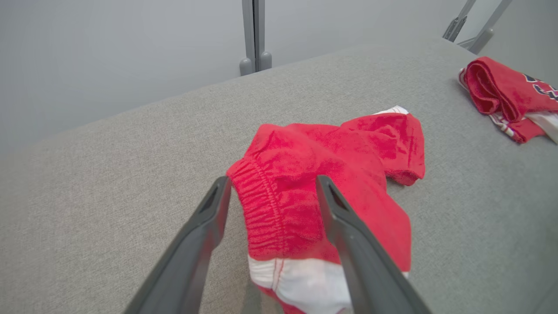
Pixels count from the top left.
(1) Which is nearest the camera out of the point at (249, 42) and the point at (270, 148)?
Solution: point at (270, 148)
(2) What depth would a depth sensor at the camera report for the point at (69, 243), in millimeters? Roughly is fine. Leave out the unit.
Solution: 210
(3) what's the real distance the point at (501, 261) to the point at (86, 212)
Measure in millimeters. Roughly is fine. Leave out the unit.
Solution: 459
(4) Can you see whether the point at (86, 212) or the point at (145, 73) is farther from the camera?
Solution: point at (145, 73)
